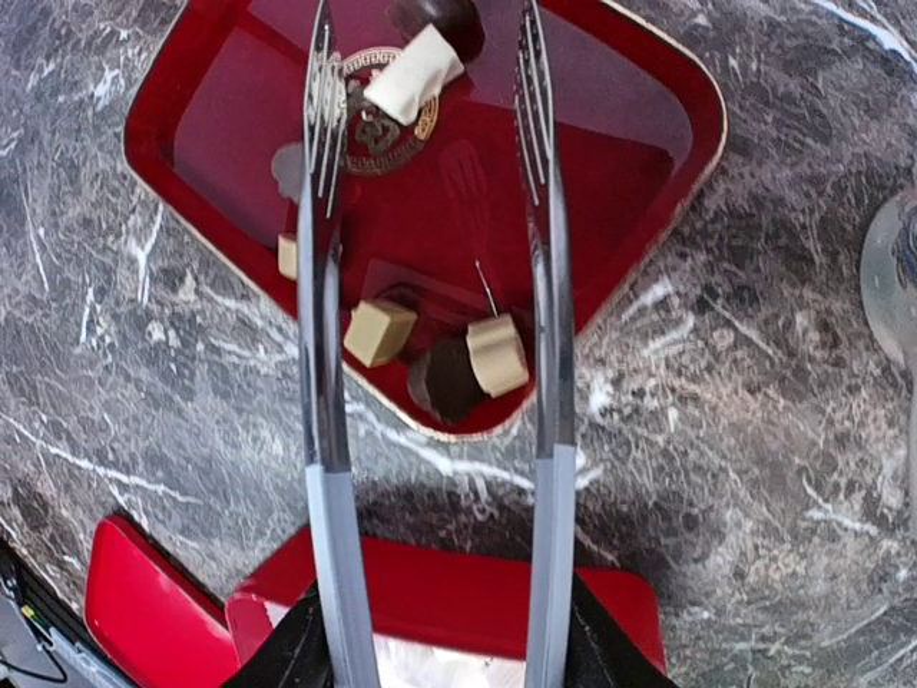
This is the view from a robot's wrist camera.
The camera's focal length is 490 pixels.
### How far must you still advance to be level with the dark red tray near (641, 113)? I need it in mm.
118 millimetres more.

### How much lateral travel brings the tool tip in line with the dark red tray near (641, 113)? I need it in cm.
Best guess: 7.2 centimetres to the right.

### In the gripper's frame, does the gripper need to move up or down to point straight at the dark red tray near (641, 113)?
You'd move up.

